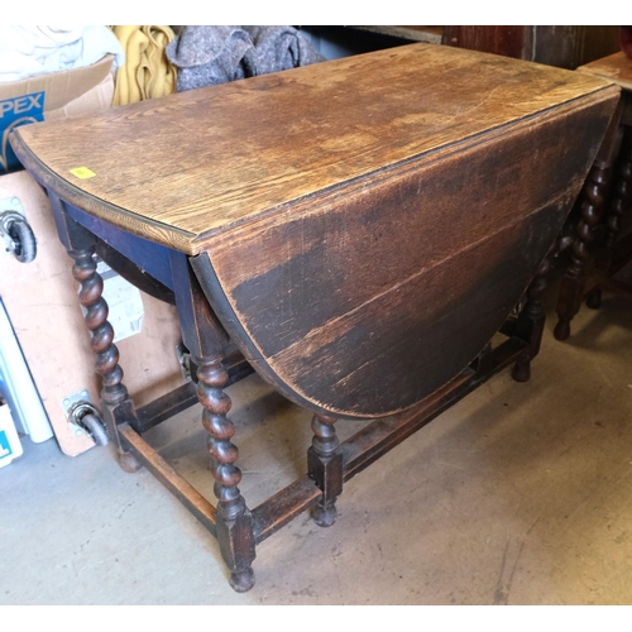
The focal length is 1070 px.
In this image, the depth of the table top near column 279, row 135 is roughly 202 cm.
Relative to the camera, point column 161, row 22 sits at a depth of 249 cm.
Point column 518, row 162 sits 209 cm from the camera.
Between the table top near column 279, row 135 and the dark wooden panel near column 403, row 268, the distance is 34 cm.
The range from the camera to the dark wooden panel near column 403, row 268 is 199 cm.
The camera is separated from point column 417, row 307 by 209 cm.
